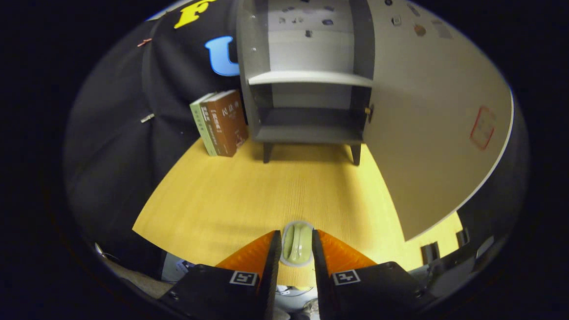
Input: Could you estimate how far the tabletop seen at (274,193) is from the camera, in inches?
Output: 17.4 inches
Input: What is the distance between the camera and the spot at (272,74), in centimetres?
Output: 40.1 centimetres
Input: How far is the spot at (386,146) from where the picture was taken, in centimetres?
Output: 27.1 centimetres
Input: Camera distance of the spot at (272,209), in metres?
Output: 0.398 metres
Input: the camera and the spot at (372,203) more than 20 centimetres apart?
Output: yep
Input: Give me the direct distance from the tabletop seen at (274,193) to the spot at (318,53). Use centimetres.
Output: 59.3 centimetres
